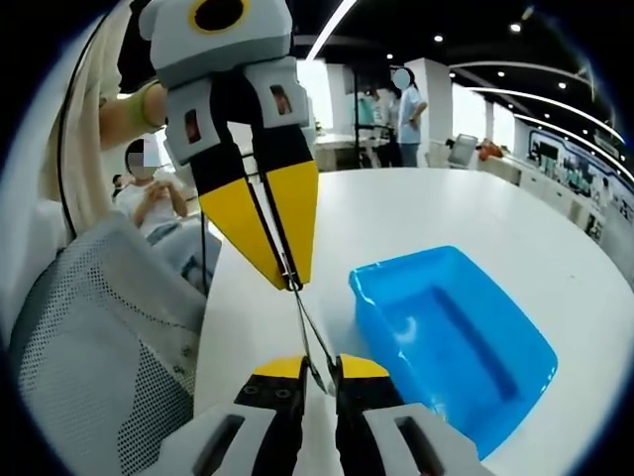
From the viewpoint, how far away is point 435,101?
2564mm

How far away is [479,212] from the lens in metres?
0.374

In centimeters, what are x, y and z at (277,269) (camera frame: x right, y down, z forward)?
(-1.6, 0.6, 7.8)

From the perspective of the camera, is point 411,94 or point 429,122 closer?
point 411,94

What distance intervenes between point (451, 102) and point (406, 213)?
13.763 ft

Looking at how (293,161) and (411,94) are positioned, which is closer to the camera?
(293,161)

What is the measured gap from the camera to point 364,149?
2.058m

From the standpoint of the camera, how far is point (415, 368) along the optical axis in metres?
0.140

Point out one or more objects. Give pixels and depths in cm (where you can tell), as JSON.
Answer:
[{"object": "white counter", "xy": [426, 208], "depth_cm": 39.2}, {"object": "thin metal tweezers", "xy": [305, 332]}, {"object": "blue plastic container", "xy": [456, 338], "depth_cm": 15.4}]

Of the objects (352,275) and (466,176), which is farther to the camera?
(466,176)

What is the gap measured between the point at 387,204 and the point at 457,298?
0.278m

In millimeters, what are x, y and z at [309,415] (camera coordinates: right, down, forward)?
(-8, 119, 121)

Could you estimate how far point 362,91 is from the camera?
4.499ft

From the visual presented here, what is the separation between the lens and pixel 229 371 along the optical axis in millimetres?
151

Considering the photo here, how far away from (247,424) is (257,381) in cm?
2.7

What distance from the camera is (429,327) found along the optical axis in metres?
0.170

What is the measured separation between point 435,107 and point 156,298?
423.4 cm

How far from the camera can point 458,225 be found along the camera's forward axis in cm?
32.9
